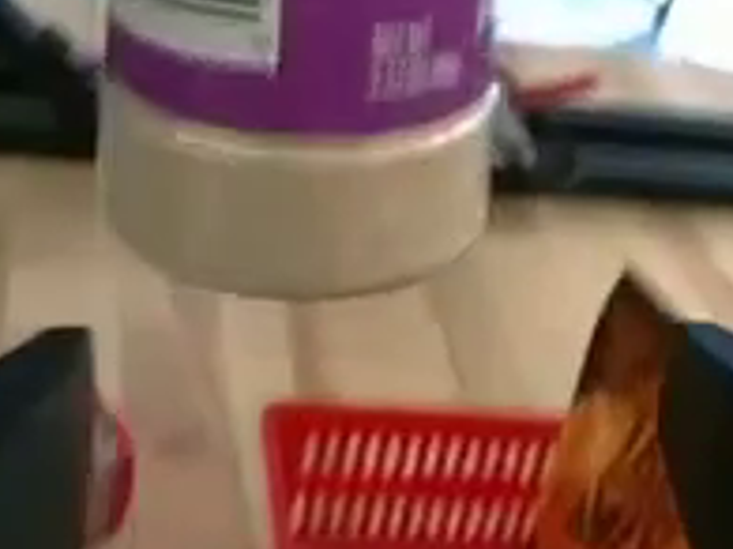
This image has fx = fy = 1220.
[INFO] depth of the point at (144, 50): 12 cm
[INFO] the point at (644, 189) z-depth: 67 cm
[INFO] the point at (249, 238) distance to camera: 12 cm
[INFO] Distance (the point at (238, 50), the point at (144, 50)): 1 cm
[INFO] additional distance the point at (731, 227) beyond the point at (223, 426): 20 cm
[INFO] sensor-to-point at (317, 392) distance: 49 cm
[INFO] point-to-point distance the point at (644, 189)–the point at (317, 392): 26 cm
